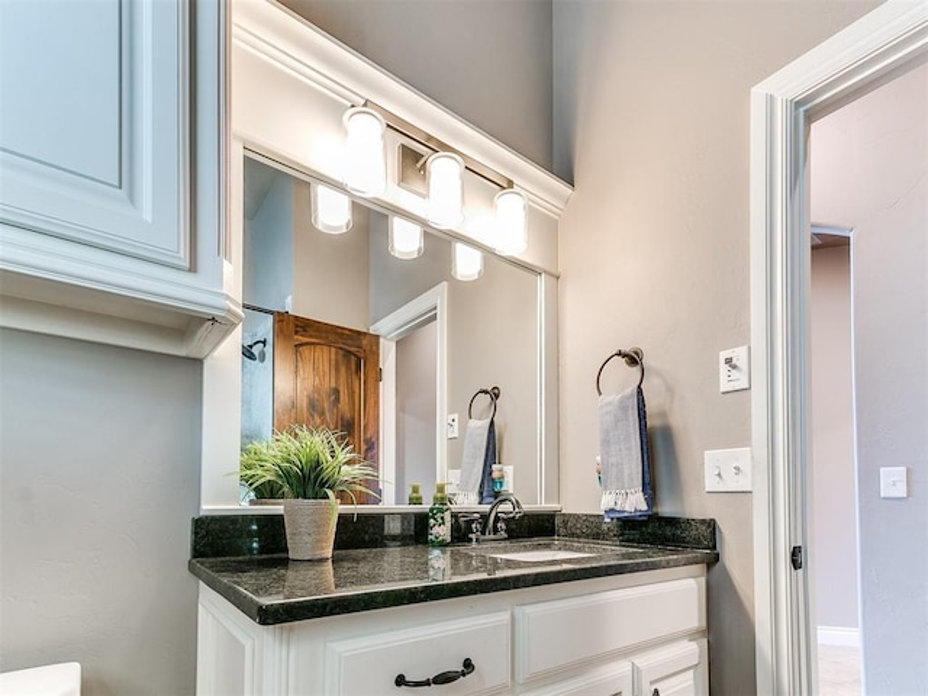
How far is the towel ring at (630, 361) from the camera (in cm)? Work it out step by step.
Edges: (641, 349), (598, 395)
Actual span: about 19.8 cm
Span in the image = sqrt((641 - 598)^2 + (395 - 349)^2) = 63 px
Focal length: about 630 px
Distance from the camera = focal length * actual span / span in the image = 630 * 19.8 / 63 = 198.0 cm
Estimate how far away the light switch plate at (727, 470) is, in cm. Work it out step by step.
Edges: (704, 470), (751, 470)
Actual span: about 12.7 cm
Span in the image = 751 - 704 = 47 px
Distance from the camera = focal length * actual span / span in the image = 630 * 12.7 / 47 = 170.2 cm
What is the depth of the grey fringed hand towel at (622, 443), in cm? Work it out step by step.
Edges: (622, 391), (626, 517)
Actual span: about 37.2 cm
Span in the image = sqrt((626 - 622)^2 + (517 - 391)^2) = 126 px
Distance from the camera = focal length * actual span / span in the image = 630 * 37.2 / 126 = 186.0 cm
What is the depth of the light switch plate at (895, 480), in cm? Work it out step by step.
Edges: (893, 466), (893, 499)
Actual span: about 12.8 cm
Span in the image = 499 - 466 = 33 px
Distance from the camera = focal length * actual span / span in the image = 630 * 12.8 / 33 = 244.4 cm
